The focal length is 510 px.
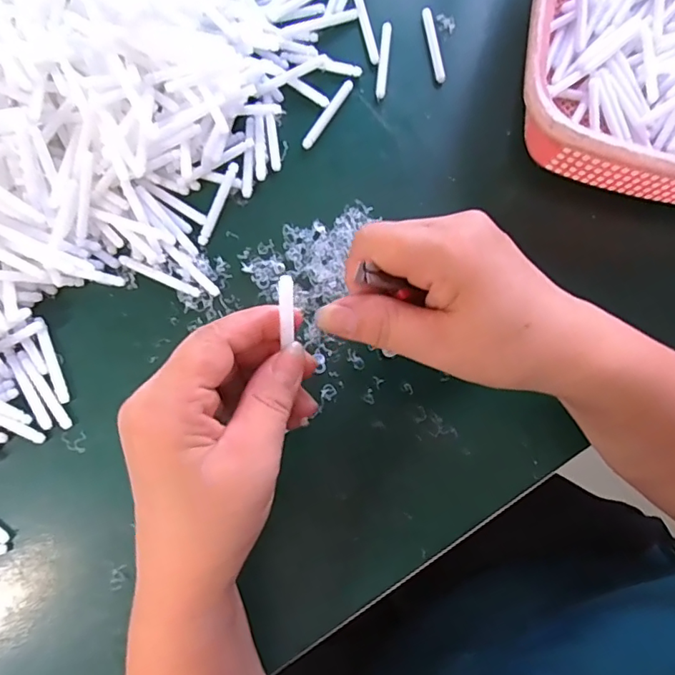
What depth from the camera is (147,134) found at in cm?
31.6

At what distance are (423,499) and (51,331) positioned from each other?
262mm

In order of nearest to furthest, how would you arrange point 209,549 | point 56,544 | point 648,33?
point 209,549 < point 56,544 < point 648,33

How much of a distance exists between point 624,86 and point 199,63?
0.29 m

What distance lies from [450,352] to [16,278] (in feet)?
0.90

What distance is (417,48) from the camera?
375 mm

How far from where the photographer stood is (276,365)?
235 millimetres

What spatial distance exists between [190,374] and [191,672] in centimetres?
12.5

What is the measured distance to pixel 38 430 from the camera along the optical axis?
1.048 ft

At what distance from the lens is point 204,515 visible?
0.668 ft

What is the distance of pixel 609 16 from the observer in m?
0.36

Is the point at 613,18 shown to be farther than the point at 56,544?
Yes

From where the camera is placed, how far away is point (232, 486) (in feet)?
0.67

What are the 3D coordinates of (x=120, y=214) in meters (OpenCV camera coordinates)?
(-0.142, -0.080, 0.336)

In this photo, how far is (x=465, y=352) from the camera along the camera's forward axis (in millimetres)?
229

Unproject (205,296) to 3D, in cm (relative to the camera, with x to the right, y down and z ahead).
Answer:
(-8.7, -2.7, 33.8)

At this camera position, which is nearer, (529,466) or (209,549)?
(209,549)

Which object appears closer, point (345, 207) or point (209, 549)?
point (209, 549)

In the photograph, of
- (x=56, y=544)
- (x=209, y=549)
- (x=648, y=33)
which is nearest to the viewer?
(x=209, y=549)

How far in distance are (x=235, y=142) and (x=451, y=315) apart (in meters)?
0.22

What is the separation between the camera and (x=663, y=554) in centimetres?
42.1

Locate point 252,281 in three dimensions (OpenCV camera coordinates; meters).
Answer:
(-0.057, -0.037, 0.341)

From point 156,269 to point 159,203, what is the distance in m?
0.04
